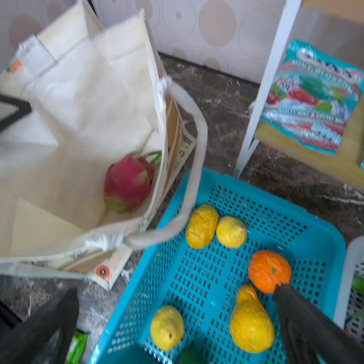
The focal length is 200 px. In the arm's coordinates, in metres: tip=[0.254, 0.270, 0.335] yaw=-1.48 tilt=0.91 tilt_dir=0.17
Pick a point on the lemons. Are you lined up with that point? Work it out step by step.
Lemons: at (231, 231)
Spot straight below the gripper: (192, 285)
Error right in the image ≈ 0.074 m
Error up in the image ≈ 0.081 m
Image right, in the arm's axes = (cos(yaw), sin(yaw)) = (cos(-1.48), sin(-1.48)) = (0.091, -0.996)
Image up, in the arm's axes = (-sin(yaw), cos(yaw)) = (0.996, 0.091)
Move = error right × image right + error up × image up = 0.074 × (0.091, -0.996) + 0.081 × (0.996, 0.091) = (0.087, -0.066) m
Target = tip + move = (0.254, 0.270) + (0.087, -0.066) = (0.341, 0.204) m
Length of the move = √(0.087² + (-0.066)²) = 0.109 m
Lined up (within 0.02 m)? 0.109 ≥ 0.02, so no
